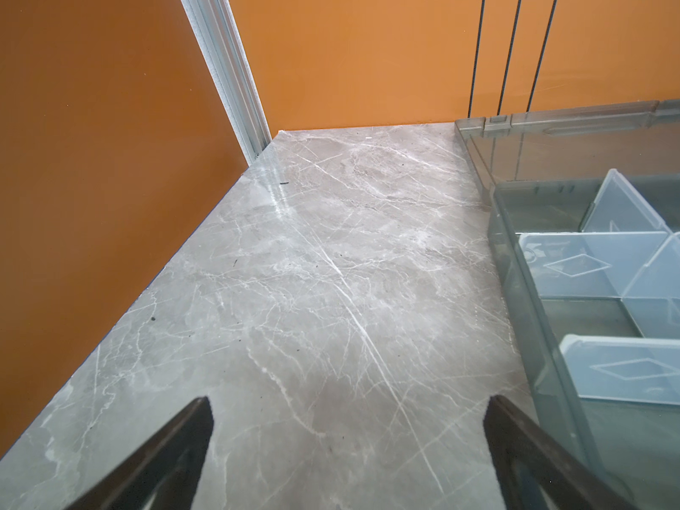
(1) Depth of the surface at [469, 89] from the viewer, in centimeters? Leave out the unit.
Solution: 37.6
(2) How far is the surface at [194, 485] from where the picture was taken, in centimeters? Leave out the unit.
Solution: 8.7
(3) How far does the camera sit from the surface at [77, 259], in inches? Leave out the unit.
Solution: 10.2
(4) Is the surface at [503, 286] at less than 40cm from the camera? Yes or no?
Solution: Yes.
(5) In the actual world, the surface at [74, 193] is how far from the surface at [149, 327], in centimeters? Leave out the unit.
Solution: 13.4
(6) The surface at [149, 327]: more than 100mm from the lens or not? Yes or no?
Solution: Yes.
